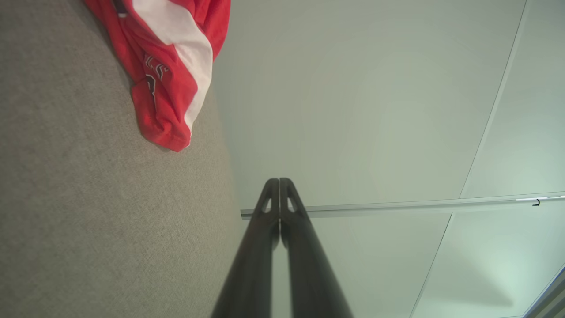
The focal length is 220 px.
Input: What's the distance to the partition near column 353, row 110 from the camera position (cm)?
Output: 75.1 cm
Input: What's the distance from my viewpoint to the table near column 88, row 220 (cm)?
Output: 14.5 cm
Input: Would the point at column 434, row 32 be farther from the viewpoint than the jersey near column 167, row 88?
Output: yes
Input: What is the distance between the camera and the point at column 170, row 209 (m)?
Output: 0.234 m
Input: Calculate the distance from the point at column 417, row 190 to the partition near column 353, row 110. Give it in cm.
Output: 45.6 cm
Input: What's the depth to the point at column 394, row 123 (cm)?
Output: 76.6 cm
